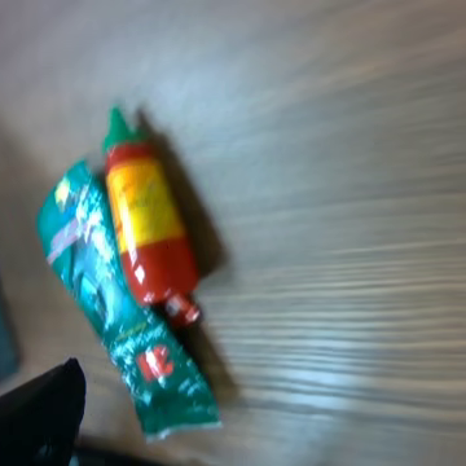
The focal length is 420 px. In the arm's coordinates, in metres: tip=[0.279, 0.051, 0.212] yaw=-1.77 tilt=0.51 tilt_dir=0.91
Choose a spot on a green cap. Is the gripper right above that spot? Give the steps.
Green cap: pixel (123, 135)
Where the gripper would land: (434, 221)
Error right in the picture ≈ -0.264 m
Error up in the picture ≈ 0.060 m
Picture right, in the arm's axes = (cos(yaw), sin(yaw)) = (cos(-1.77), sin(-1.77)) = (-0.198, -0.980)
Picture up, in the arm's axes = (-sin(yaw), cos(yaw)) = (0.980, -0.198)
Move = error right × picture right + error up × picture up = -0.264 × (-0.198, -0.980) + 0.060 × (0.980, -0.198) = (0.111, 0.247) m
Target = tip + move = (0.279, 0.051) + (0.111, 0.247) = (0.390, 0.298) m
Distance to move = √(0.111² + 0.247²) = 0.271 m
Lined up (within 0.02 m)? 0.271 ≥ 0.02, so no
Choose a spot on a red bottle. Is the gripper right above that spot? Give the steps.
Red bottle: pixel (154, 246)
Where the gripper would land: (434, 221)
Error right in the picture ≈ -0.217 m
Error up in the picture ≈ -0.033 m
Picture right, in the arm's axes = (cos(yaw), sin(yaw)) = (cos(-1.77), sin(-1.77)) = (-0.198, -0.980)
Picture up, in the arm's axes = (-sin(yaw), cos(yaw)) = (0.980, -0.198)
Move = error right × picture right + error up × picture up = -0.217 × (-0.198, -0.980) + (-0.033) × (0.980, -0.198) = (0.011, 0.219) m
Target = tip + move = (0.279, 0.051) + (0.011, 0.219) = (0.290, 0.270) m
Distance to move = √(0.011² + 0.219²) = 0.219 m
Lined up (within 0.02 m)? 0.219 ≥ 0.02, so no
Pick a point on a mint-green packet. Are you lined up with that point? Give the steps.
Mint-green packet: pixel (166, 383)
Where the gripper would land: (434, 221)
Error right in the picture ≈ -0.250 m
Error up in the picture ≈ -0.192 m
Picture right, in the arm's axes = (cos(yaw), sin(yaw)) = (cos(-1.77), sin(-1.77)) = (-0.198, -0.980)
Picture up, in the arm's axes = (-sin(yaw), cos(yaw)) = (0.980, -0.198)
Move = error right × picture right + error up × picture up = -0.250 × (-0.198, -0.980) + (-0.192) × (0.980, -0.198) = (-0.139, 0.283) m
Target = tip + move = (0.279, 0.051) + (-0.139, 0.283) = (0.140, 0.334) m
Distance to move = √((-0.139)² + 0.283²) = 0.315 m
Lined up (within 0.02 m)? 0.315 ≥ 0.02, so no
